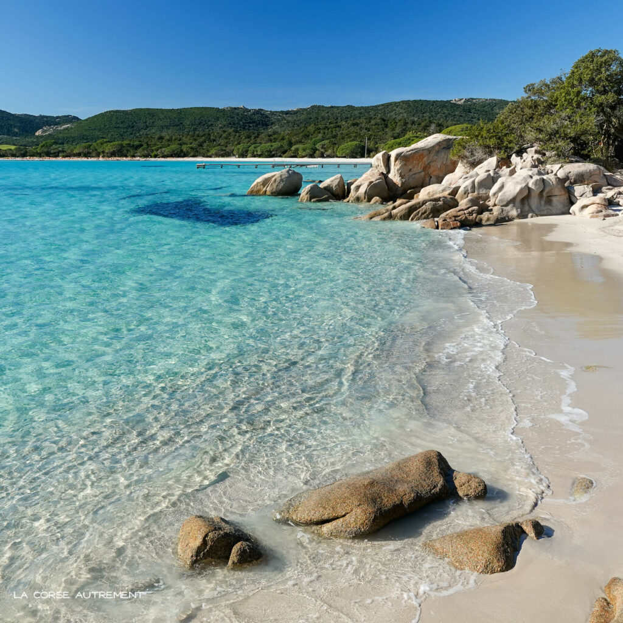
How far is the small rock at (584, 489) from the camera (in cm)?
402.3
